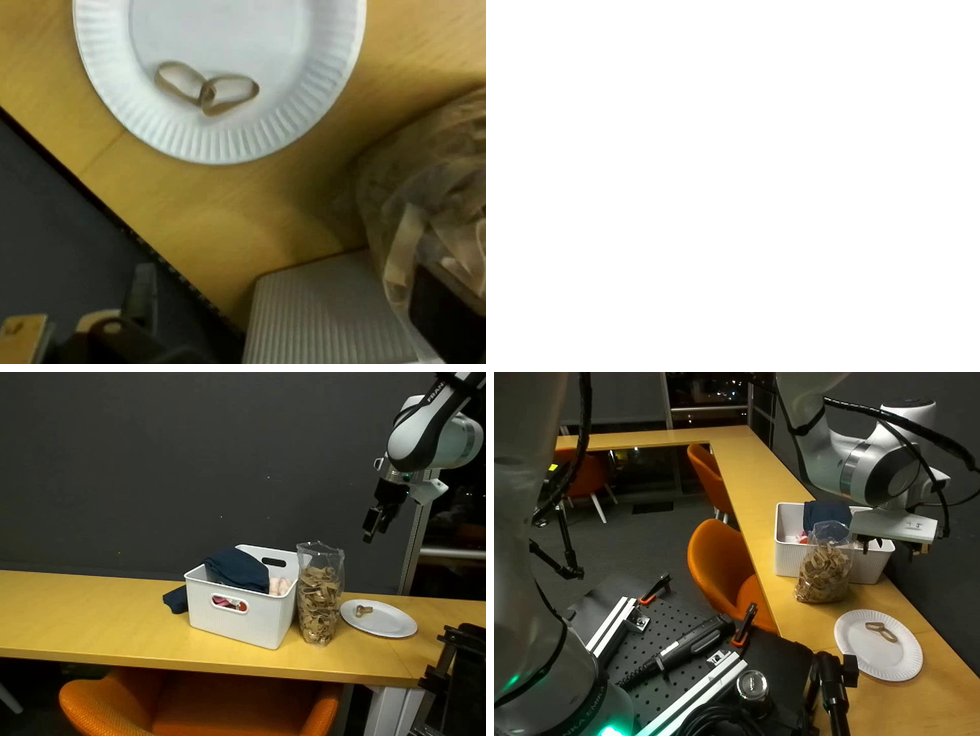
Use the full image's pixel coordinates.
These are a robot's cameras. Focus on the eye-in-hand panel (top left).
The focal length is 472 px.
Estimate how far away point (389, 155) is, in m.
0.361
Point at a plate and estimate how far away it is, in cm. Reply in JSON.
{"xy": [218, 32], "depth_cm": 37.9}
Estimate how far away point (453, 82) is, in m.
0.366
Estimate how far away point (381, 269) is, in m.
0.312
